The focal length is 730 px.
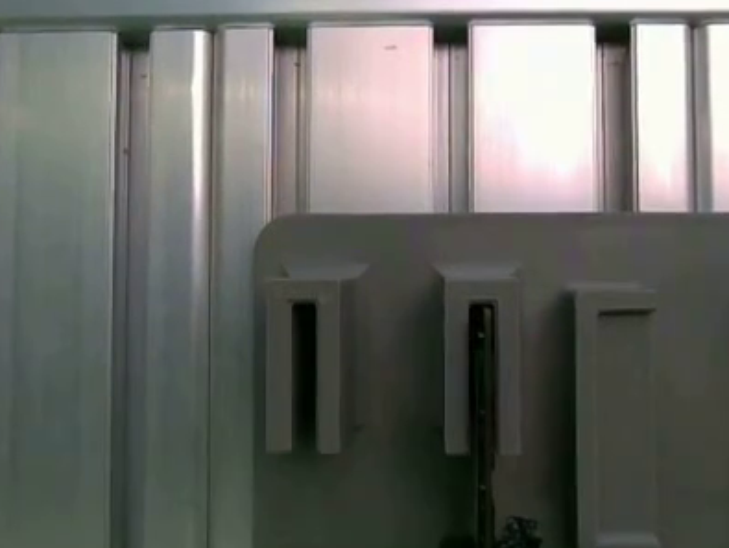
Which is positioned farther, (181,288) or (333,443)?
(181,288)

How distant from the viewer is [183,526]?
18.2cm

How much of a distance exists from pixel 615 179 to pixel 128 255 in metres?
0.119

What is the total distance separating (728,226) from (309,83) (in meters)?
0.103

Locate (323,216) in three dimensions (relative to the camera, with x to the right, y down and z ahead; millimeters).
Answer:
(-9, -13, 170)

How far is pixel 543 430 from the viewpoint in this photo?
16.7 centimetres

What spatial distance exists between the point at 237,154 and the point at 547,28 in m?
0.080

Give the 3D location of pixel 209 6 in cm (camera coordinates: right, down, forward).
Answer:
(-3.7, -6.4, 17.4)

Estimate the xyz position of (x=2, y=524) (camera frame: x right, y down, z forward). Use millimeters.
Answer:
(-87, 60, 184)

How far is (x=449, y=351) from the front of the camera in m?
0.151

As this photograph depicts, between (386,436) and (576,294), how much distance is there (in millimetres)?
54

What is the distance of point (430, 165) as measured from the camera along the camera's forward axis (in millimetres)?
173

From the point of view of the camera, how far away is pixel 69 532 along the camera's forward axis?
0.183 metres

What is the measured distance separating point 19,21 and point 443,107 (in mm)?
105

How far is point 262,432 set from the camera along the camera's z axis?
0.173 m

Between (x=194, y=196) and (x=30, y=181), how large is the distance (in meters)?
0.041

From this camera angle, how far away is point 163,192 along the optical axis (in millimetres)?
179

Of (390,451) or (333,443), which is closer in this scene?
(333,443)

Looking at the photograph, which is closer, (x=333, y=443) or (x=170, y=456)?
(x=333, y=443)

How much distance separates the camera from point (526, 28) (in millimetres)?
169

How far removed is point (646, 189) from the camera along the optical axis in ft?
0.554
